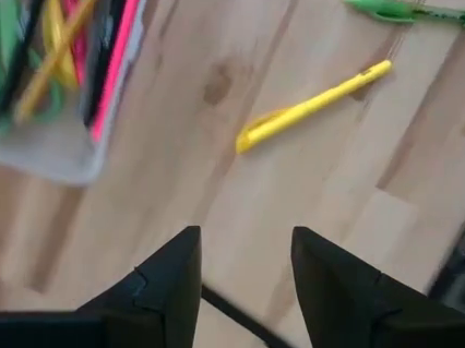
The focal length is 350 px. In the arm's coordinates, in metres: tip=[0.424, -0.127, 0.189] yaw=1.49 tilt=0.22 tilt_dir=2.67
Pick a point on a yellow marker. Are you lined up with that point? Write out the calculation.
Yellow marker: at (278, 120)
Going straight down, the gripper lands at: (214, 174)
Gap right in the picture ≈ 0.050 m
Gap up in the picture ≈ 0.043 m
Picture right, in the arm's axes = (cos(yaw), sin(yaw)) = (cos(1.49), sin(1.49)) = (0.081, 0.997)
Picture up, in the arm's axes = (-sin(yaw), cos(yaw)) = (-0.997, 0.081)
Move = gap right * picture right + gap up * picture up = 0.050 * (0.081, 0.997) + 0.043 * (-0.997, 0.081) = (-0.039, 0.053) m
Target = tip + move = (0.424, -0.127) + (-0.039, 0.053) = (0.385, -0.074) m
Distance to move = sqrt((-0.039)^2 + 0.053^2) = 0.066 m
Lined up (within 0.02 m)? 0.066 >= 0.02, so no
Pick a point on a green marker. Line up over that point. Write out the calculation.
Green marker: at (388, 10)
Going straight down, the gripper lands at: (214, 174)
Gap right in the picture ≈ 0.131 m
Gap up in the picture ≈ 0.126 m
Picture right, in the arm's axes = (cos(yaw), sin(yaw)) = (cos(1.49), sin(1.49)) = (0.081, 0.997)
Picture up, in the arm's axes = (-sin(yaw), cos(yaw)) = (-0.997, 0.081)
Move = gap right * picture right + gap up * picture up = 0.131 * (0.081, 0.997) + 0.126 * (-0.997, 0.081) = (-0.115, 0.141) m
Target = tip + move = (0.424, -0.127) + (-0.115, 0.141) = (0.309, 0.014) m
Distance to move = sqrt((-0.115)^2 + 0.141^2) = 0.182 m
Already lined up (within 0.02 m)? 0.182 >= 0.02, so no
